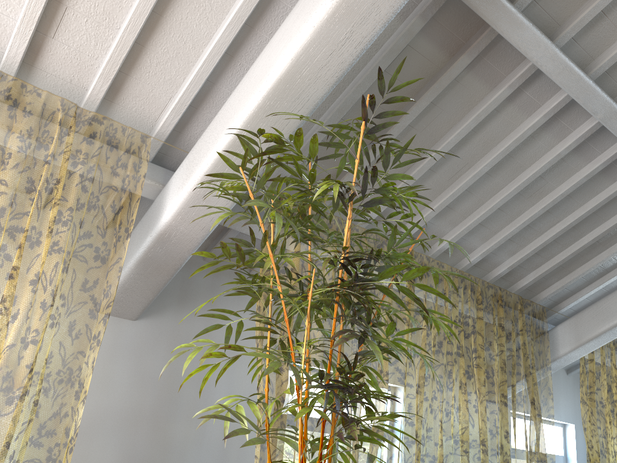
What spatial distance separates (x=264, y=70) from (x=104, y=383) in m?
2.32

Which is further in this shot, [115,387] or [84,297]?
[84,297]

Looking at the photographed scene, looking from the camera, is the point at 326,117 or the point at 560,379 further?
the point at 560,379

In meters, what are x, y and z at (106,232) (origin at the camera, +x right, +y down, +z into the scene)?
(-3.59, 0.02, 9.48)

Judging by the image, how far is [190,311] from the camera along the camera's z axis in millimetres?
4028

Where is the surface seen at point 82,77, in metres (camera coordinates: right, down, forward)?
(-1.25, -0.85, 2.96)

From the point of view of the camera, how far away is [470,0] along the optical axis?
273cm

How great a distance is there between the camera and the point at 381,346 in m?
2.10

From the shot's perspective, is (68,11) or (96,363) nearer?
(68,11)

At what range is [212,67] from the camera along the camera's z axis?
2.98 meters

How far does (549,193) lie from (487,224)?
55 centimetres

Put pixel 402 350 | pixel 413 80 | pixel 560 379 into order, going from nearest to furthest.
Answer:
pixel 402 350 → pixel 413 80 → pixel 560 379

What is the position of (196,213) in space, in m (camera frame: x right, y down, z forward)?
(-0.65, -0.10, 3.08)

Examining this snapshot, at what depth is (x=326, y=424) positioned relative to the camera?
8095mm

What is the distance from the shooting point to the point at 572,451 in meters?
7.00

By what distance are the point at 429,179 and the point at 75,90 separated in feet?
8.14

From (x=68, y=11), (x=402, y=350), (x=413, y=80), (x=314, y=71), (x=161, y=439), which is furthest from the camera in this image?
(x=161, y=439)

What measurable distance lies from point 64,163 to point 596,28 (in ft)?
46.7

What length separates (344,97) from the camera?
3.29m

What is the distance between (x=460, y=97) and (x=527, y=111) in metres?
0.55

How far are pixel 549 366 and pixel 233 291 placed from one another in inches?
289

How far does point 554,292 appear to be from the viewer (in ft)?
18.0

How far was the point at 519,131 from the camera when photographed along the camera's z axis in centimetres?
376
